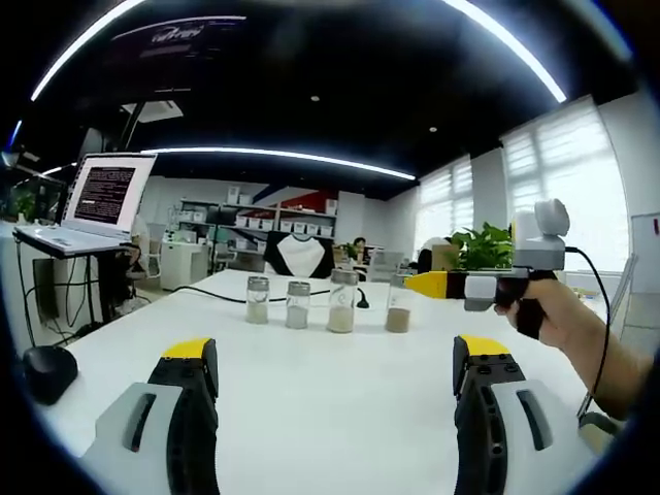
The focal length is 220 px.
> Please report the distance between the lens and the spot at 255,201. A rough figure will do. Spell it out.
Four hundred eighty-nine centimetres
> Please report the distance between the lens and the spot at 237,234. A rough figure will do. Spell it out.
Four hundred ninety centimetres
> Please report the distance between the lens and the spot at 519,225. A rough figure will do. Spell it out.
Sixteen centimetres
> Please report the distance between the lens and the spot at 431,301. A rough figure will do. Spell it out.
Seventy-eight centimetres
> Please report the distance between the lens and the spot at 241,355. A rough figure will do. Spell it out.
Twenty-five centimetres
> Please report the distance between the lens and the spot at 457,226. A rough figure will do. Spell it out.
Three hundred six centimetres
